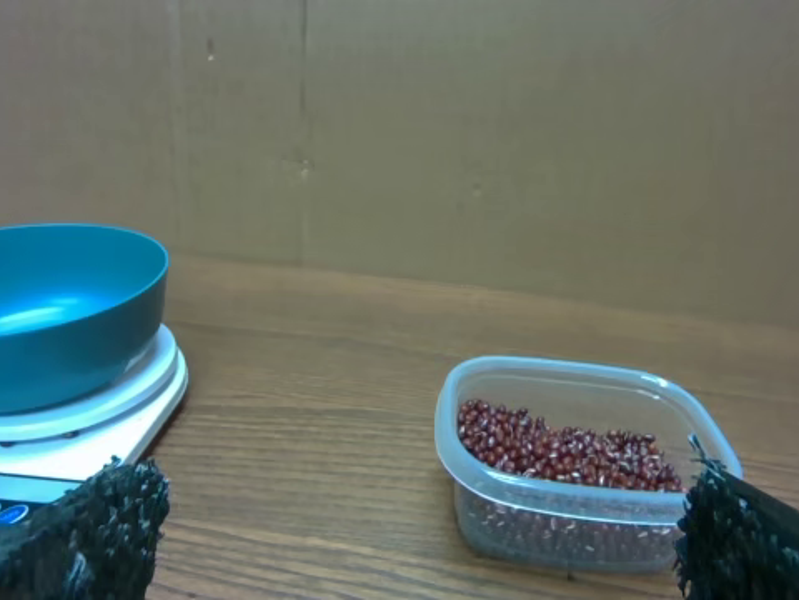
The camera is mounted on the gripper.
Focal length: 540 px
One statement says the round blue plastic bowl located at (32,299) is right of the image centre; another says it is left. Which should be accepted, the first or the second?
the second
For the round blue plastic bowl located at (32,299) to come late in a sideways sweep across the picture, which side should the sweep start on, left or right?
right
